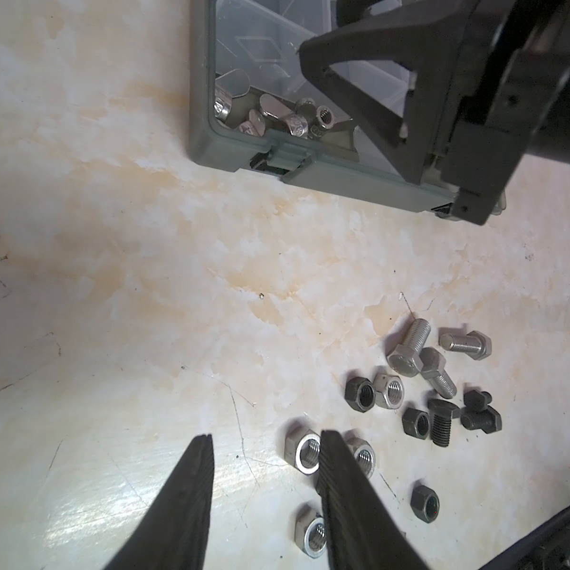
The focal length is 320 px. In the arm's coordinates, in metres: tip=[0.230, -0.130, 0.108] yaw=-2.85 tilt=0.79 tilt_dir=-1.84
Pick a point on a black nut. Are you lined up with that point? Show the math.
Black nut: pixel (358, 388)
Going straight down, the gripper lands at: (175, 398)
Offset right in the image ≈ 0.132 m
Offset up in the image ≈ -0.004 m
Image right, in the arm's axes = (cos(yaw), sin(yaw)) = (cos(-2.85), sin(-2.85)) = (-0.958, -0.287)
Image up, in the arm's axes = (-sin(yaw), cos(yaw)) = (0.287, -0.958)
Move = offset right · image right + offset up · image up = 0.132 · (-0.958, -0.287) + (-0.004) · (0.287, -0.958) = (-0.128, -0.034) m
New position = tip + move = (0.230, -0.130) + (-0.128, -0.034) = (0.102, -0.164) m
Distance to move = √((-0.128)² + (-0.034)²) = 0.132 m
Lined up (within 0.02 m)? 0.132 ≥ 0.02, so no
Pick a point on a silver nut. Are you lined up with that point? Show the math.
Silver nut: pixel (387, 384)
Going straight down, the gripper lands at: (175, 398)
Offset right in the image ≈ 0.162 m
Offset up in the image ≈ -0.004 m
Image right, in the arm's axes = (cos(yaw), sin(yaw)) = (cos(-2.85), sin(-2.85)) = (-0.958, -0.287)
Image up, in the arm's axes = (-sin(yaw), cos(yaw)) = (0.287, -0.958)
Move = offset right · image right + offset up · image up = 0.162 · (-0.958, -0.287) + (-0.004) · (0.287, -0.958) = (-0.156, -0.043) m
New position = tip + move = (0.230, -0.130) + (-0.156, -0.043) = (0.074, -0.173) m
Distance to move = √((-0.156)² + (-0.043)²) = 0.162 m
Lined up (within 0.02 m)? 0.162 ≥ 0.02, so no
